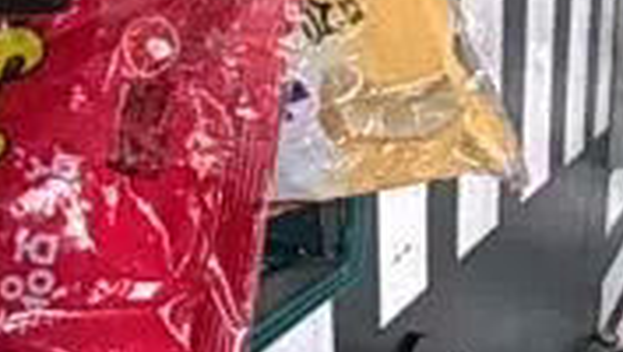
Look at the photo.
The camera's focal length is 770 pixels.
Pixel (336,163) vs pixel (491,15): is the first one farther from the camera? Reply YES or NO. Answer: NO
Pixel (219,44) vs pixel (586,100): is the first one farther from the camera? Reply YES or NO. Answer: NO
What is the depth value of pixel (554,51)? Report lengths in feet. Roughly is fine. Answer: 14 feet
Can you tell how far pixel (483,230) is from the camera? Report lengths in feet. Roughly is fine. Answer: 12 feet
Is the gap between the camera and pixel (227,343) smaller than 1.7 feet? Reply YES or NO. Answer: YES
Please estimate how far pixel (491,15) lies from pixel (554,51). Report lengths in feet. Roughly is fine. Answer: 4 feet
